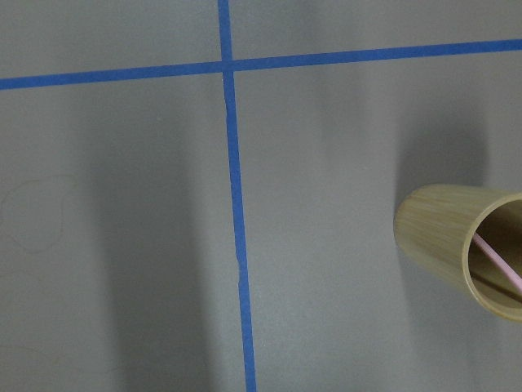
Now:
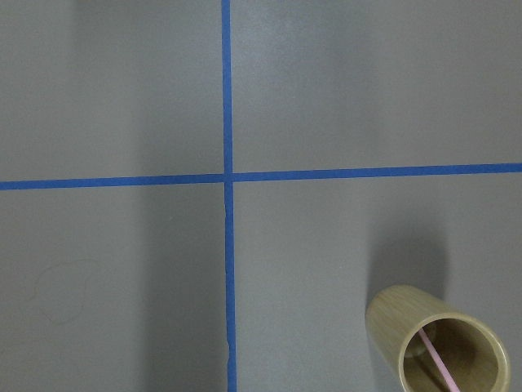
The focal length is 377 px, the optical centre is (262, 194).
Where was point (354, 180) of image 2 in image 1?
[380, 63]
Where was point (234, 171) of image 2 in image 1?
[234, 57]
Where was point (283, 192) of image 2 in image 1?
[295, 81]
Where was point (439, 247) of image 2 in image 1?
[477, 139]
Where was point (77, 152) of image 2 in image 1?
[32, 41]
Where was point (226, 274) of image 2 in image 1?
[231, 184]
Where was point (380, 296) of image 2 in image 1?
[413, 197]
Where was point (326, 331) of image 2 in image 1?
[350, 241]
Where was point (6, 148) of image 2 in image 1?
out of view
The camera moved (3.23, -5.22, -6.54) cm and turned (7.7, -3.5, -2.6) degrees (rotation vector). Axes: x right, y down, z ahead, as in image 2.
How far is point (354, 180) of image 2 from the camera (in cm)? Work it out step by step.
In image 1: (380, 63)
Lens distortion: small
Corrected for the turn = (380, 63) rotated by (-7.7, 3.5, 2.6) degrees = (406, 121)
Disparity in y = 121 - 180 = -59 px
Pixels from centre = 121 - 194 = -73 px
Depth = (focal length * move down - pixels from centre * move ahead) / disparity = (377 * (-5.22) - (-73) * (-6.54)) / (-59) = (-1967.94 - 477.42) / (-59) = -2445.36 / (-59) = 41.4 cm
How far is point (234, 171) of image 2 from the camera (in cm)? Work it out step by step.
In image 1: (234, 57)
Lens distortion: small
Corrected for the turn = (234, 57) rotated by (-7.7, 3.5, 2.6) degrees = (263, 112)
Disparity in y = 112 - 171 = -59 px
Pixels from centre = 112 - 194 = -82 px
Depth = (focal length * move down - pixels from centre * move ahead) / disparity = (377 * (-5.22) - (-82) * (-6.54)) / (-59) = (-1967.94 - 536.28) / (-59) = -2504.22 / (-59) = 42.4 cm
